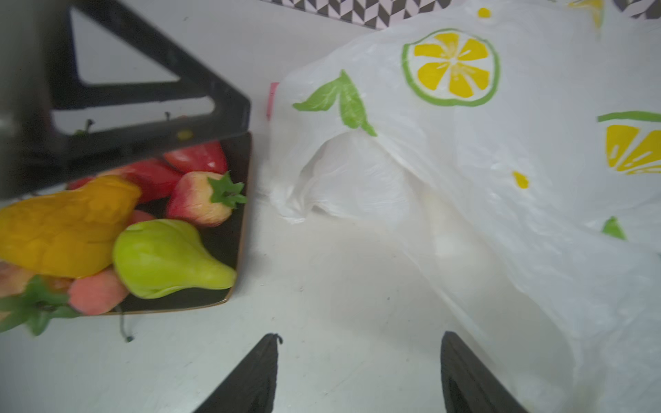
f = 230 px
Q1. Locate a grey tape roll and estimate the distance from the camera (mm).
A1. I don't see the grey tape roll anywhere in the frame.

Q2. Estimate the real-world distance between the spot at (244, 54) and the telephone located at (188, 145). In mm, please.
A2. I don't see the telephone anywhere in the frame.

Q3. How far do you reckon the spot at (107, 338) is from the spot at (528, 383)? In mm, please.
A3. 409 millimeters

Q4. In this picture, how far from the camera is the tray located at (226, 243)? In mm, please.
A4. 250 millimeters

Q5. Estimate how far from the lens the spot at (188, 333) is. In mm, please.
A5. 228 millimeters

